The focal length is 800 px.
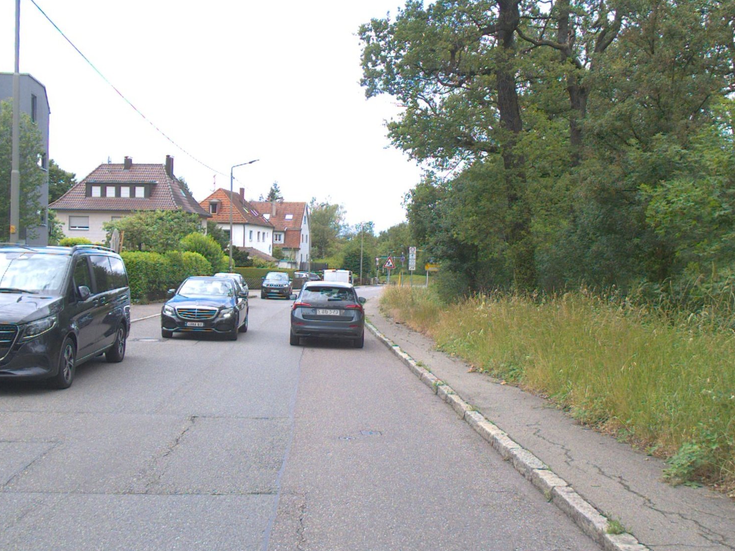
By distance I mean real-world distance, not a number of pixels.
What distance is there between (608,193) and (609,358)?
1091 cm

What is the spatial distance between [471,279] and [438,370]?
80.0 feet

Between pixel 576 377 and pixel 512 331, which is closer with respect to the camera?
pixel 576 377

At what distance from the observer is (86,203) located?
72.8m

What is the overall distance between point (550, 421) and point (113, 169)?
72.9 meters

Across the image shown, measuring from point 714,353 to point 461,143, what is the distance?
21813 mm

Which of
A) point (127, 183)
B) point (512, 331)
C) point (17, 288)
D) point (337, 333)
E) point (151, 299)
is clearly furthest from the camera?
point (127, 183)

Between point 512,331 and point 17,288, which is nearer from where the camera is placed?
point 17,288

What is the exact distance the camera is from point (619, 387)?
28.1 ft

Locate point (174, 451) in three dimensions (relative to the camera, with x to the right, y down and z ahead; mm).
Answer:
(-1706, 1486, 7029)

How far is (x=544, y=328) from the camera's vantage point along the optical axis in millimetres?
12116

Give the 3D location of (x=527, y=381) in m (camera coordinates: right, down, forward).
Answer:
(2.34, 1.49, 11.89)

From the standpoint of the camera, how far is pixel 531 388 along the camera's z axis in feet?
37.3

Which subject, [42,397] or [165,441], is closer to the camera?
[165,441]

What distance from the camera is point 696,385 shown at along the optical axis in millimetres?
7110

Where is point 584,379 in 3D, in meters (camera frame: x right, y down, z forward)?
(2.62, 1.20, 9.83)

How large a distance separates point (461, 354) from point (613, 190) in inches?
220

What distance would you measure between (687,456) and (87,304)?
27.0 feet

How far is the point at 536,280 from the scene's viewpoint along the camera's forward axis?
28.3 metres

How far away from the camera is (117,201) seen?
238 ft

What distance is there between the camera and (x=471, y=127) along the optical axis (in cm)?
2999

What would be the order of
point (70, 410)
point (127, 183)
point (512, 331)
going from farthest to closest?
point (127, 183) > point (512, 331) > point (70, 410)

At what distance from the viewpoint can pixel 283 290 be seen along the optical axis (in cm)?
4958
